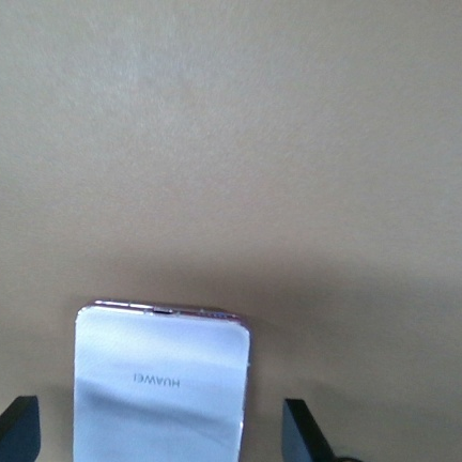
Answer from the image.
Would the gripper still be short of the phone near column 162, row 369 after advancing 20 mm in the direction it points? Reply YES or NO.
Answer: NO
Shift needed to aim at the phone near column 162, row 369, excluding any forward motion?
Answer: 2 mm left and 13 mm up
